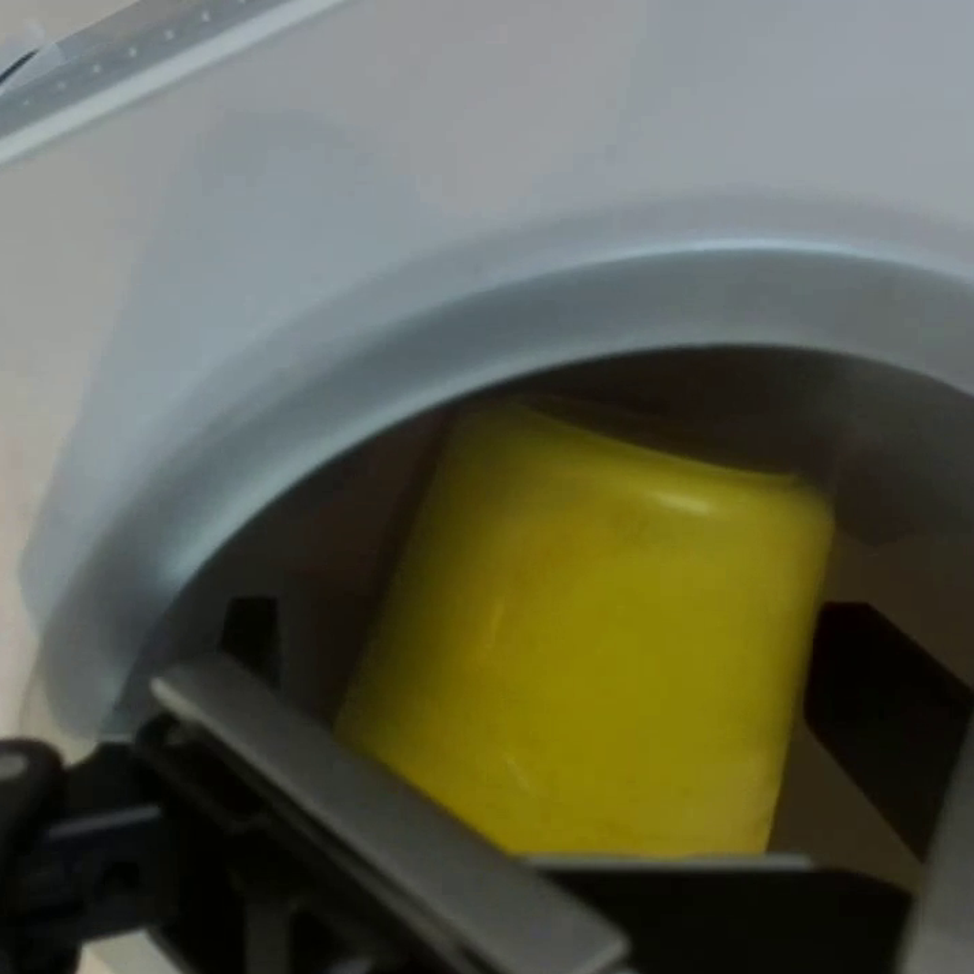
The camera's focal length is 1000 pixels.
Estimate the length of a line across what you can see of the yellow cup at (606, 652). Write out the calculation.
Real size ≈ 6.0 cm
Edges: (386, 596), (800, 702)
Apparent size = √((800 − 386)² + (702 − 596)²) = 427 px
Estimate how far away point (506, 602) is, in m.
0.130
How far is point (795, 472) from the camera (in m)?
0.131
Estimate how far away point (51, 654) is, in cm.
12.0
